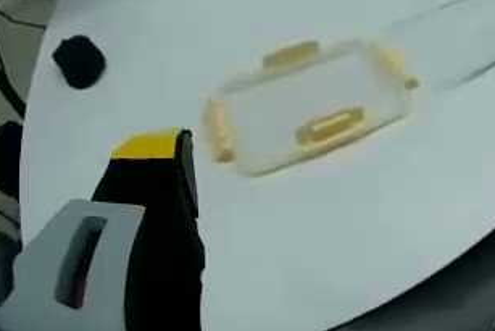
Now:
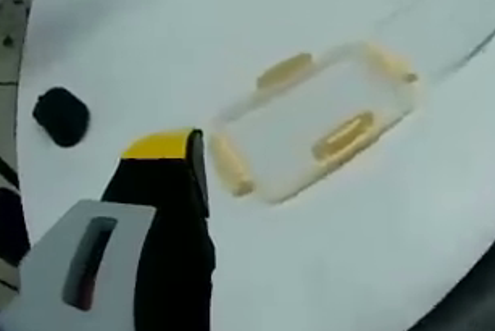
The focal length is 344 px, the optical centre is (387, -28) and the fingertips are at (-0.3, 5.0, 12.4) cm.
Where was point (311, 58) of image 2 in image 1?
[319, 47]
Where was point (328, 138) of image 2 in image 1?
[313, 125]
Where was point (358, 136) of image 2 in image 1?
[345, 130]
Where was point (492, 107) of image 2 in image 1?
[489, 126]
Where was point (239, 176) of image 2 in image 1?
[222, 143]
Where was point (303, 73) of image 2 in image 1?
[310, 60]
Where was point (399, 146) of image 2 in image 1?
[388, 145]
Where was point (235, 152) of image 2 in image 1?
[227, 122]
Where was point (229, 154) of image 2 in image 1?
[220, 122]
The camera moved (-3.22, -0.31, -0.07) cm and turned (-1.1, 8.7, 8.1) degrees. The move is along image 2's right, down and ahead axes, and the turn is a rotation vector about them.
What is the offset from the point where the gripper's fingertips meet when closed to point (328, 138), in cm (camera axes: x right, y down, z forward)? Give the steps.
Same point in image 1: (313, 125)
Lens distortion: noticeable, but triangulation still works here
Without the rotation = (313, 125) rotated by (1.1, -8.7, -8.1) degrees = (280, 136)
Disparity in x = 280 - 328 = -48 px
Pixels from centre = 280 - 387 = -107 px
Depth = (focal length * move right - pixels from centre * move ahead) / disparity = (344 * (-3.22) - (-107) * (-0.07)) / (-48) = (-1107.68 - 7.49) / (-48) = -1115.17 / (-48) = 23.2 cm
Right of the camera: about -4.4 cm
Down from the camera: about 12.2 cm
Offset = (right, down, depth) - fingertips = (-4.4, 12.2, 23.2) - (-0.3, 5.0, 12.4) = (-4.1, 7.2, 10.8) cm
Between the fingers? no
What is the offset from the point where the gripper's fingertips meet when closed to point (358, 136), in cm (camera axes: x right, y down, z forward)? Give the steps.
Same point in image 1: (345, 130)
Lens distortion: noticeable, but triangulation still works here
Without the rotation = (345, 130) rotated by (1.1, -8.7, -8.1) degrees = (314, 134)
Disparity in x = 314 - 358 = -44 px
Pixels from centre = 314 - 387 = -73 px
Depth = (focal length * move right - pixels from centre * move ahead) / disparity = (344 * (-3.22) - (-73) * (-0.07)) / (-44) = (-1107.68 - 5.11) / (-44) = -1112.79 / (-44) = 25.3 cm
Right of the camera: about -2.3 cm
Down from the camera: about 13.1 cm
Offset = (right, down, depth) - fingertips = (-2.3, 13.1, 25.3) - (-0.3, 5.0, 12.4) = (-2.0, 8.1, 12.9) cm
Between the fingers? no
